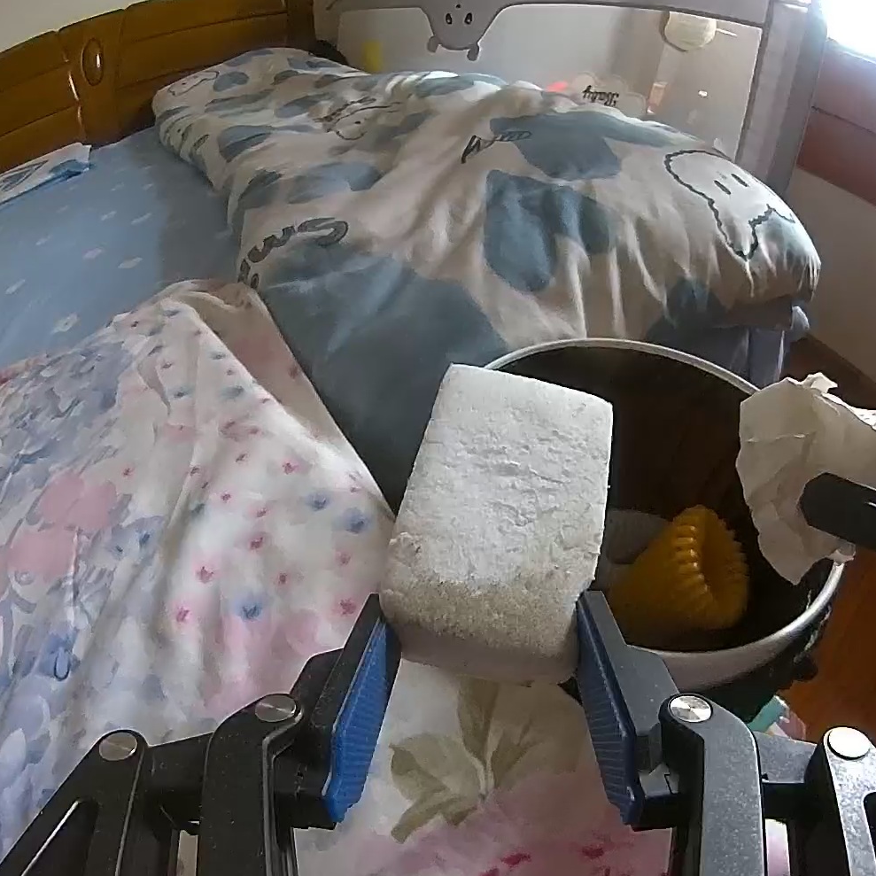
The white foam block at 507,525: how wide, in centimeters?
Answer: 4.6 cm.
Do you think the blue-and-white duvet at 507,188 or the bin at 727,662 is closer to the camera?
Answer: The bin.
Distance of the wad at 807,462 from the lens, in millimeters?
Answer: 158 mm.
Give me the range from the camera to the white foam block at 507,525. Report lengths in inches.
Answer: 4.8 in.
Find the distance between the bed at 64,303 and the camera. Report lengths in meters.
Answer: 0.561 m.
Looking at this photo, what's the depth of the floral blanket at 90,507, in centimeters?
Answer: 22.8 cm.
